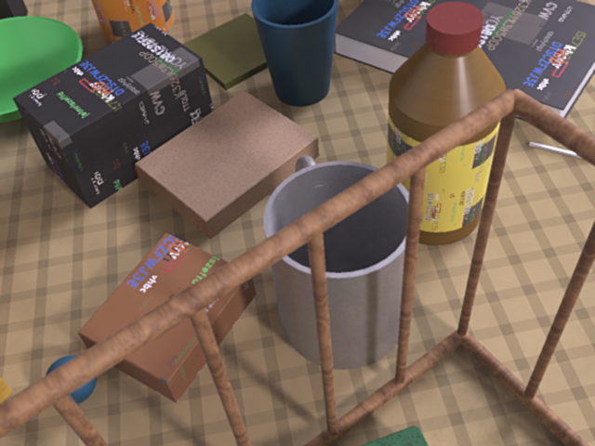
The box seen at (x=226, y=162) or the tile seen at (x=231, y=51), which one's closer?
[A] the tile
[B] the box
B
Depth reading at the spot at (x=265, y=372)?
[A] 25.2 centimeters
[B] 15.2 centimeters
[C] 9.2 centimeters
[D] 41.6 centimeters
D
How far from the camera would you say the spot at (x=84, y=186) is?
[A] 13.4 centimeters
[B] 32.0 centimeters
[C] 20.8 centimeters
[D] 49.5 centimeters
D
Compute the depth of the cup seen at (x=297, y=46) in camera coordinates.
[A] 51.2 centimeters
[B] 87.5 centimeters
A
